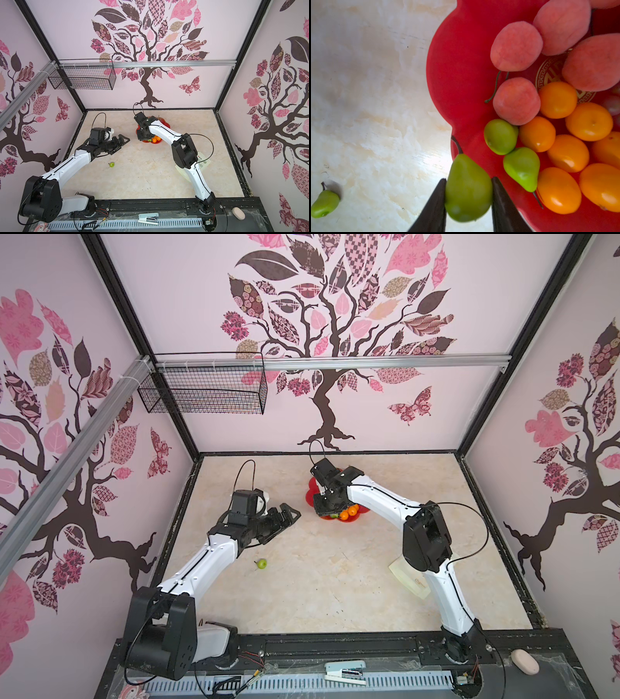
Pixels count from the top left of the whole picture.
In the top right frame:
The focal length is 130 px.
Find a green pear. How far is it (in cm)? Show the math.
Position in the image: (467, 200)
Edge pixels: (447, 178), (491, 183)
Span in the image = sqrt((491 - 447)**2 + (183 - 178)**2) = 44 px
Physical span ~ 2.8 cm
Distance = focal length * physical span / span in the image = 130 * 2.8 / 44 = 8.3 cm
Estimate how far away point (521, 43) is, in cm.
9.9
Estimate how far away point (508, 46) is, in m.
0.102
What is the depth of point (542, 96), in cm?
12.1
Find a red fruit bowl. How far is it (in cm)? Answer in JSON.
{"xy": [445, 60], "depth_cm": 11.2}
